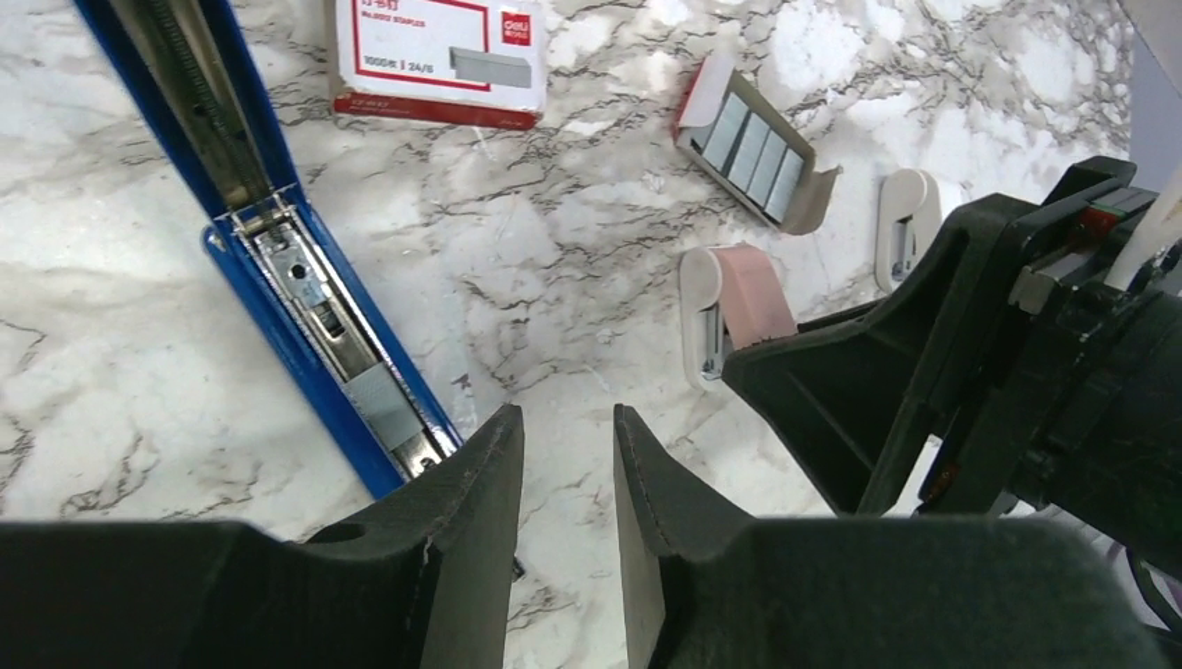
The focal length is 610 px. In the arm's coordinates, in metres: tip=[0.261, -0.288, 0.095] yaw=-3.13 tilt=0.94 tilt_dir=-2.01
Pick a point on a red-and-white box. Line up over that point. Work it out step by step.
Red-and-white box: at (436, 59)
Going straight down, the gripper lands at: (458, 381)
Offset right in the picture: about -0.013 m
Offset up in the picture: about 0.105 m
Picture right, in the arm's axes = (cos(yaw), sin(yaw)) = (cos(-3.13), sin(-3.13)) = (-1.000, -0.012)
Picture up, in the arm's axes = (-sin(yaw), cos(yaw)) = (0.012, -1.000)
Move = offset right * picture right + offset up * picture up = -0.013 * (-1.000, -0.012) + 0.105 * (0.012, -1.000) = (0.014, -0.105) m
New position = tip + move = (0.261, -0.288) + (0.014, -0.105) = (0.275, -0.393) m
Distance to move = sqrt(0.014^2 + (-0.105)^2) = 0.106 m
Lined up before moving (within 0.02 m)? 0.106 >= 0.02, so no
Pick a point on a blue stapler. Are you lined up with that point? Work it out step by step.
Blue stapler: at (174, 45)
Going straight down, the gripper lands at: (458, 381)
Offset right in the picture: about -0.078 m
Offset up in the picture: about 0.076 m
Picture right, in the arm's axes = (cos(yaw), sin(yaw)) = (cos(-3.13), sin(-3.13)) = (-1.000, -0.012)
Picture up, in the arm's axes = (-sin(yaw), cos(yaw)) = (0.012, -1.000)
Move = offset right * picture right + offset up * picture up = -0.078 * (-1.000, -0.012) + 0.076 * (0.012, -1.000) = (0.079, -0.075) m
New position = tip + move = (0.261, -0.288) + (0.079, -0.075) = (0.340, -0.363) m
Distance to move = sqrt(0.079^2 + (-0.075)^2) = 0.109 m
Lined up (within 0.02 m)? 0.109 >= 0.02, so no
